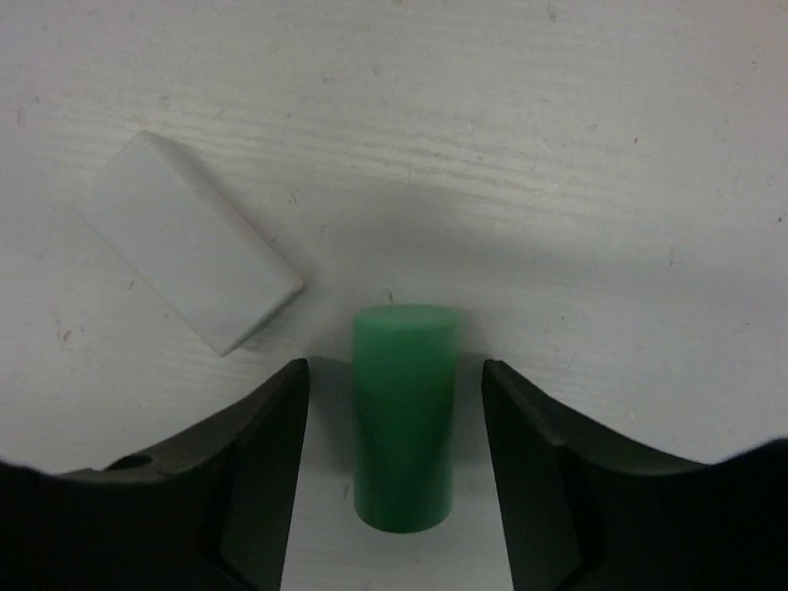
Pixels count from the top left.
Question: How wide does the hand have to open to take the green cylinder? No need to be exact.
Answer: Around 26 mm across.

Question: I need the length of the green cylinder. No need to be exact.
Answer: It comes to about 63 mm.

